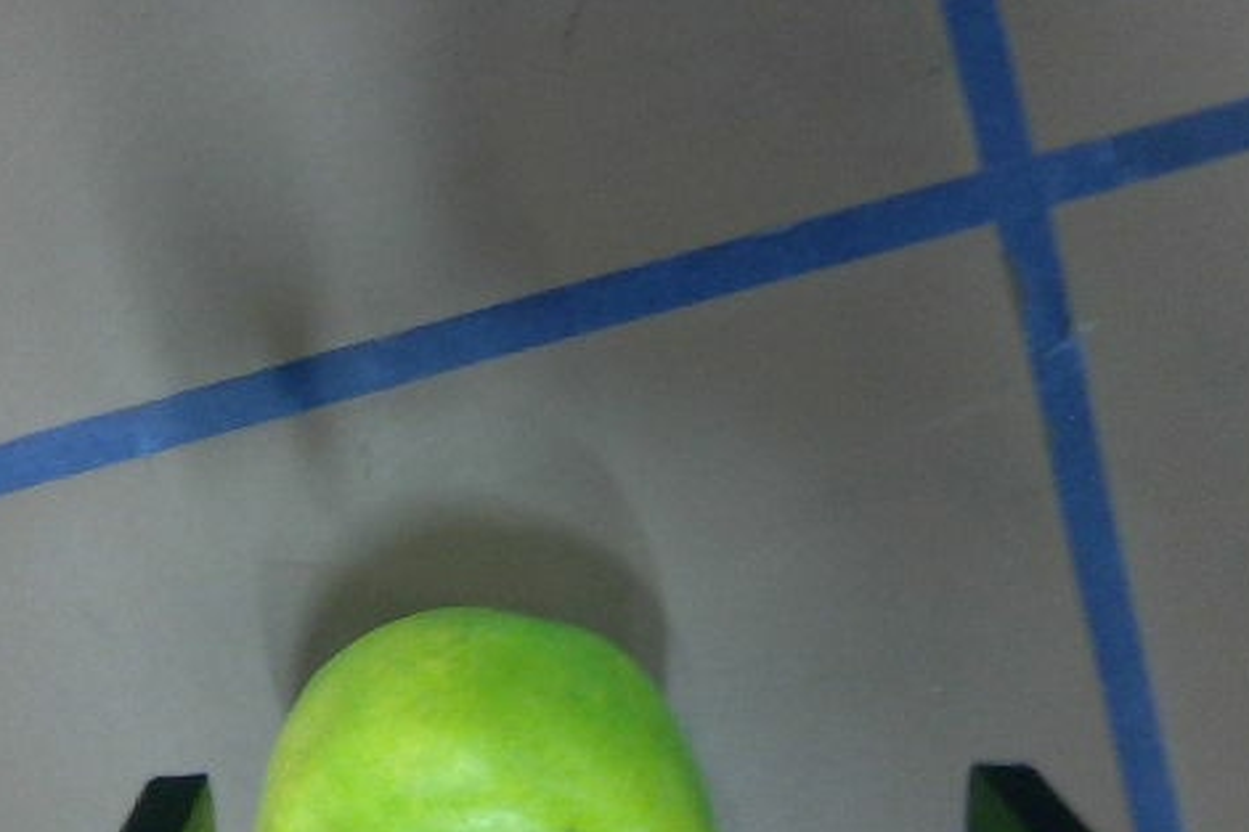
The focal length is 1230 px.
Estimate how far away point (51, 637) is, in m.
0.218
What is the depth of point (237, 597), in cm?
21.7
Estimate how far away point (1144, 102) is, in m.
0.202
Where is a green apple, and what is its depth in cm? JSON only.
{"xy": [489, 817], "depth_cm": 18.2}
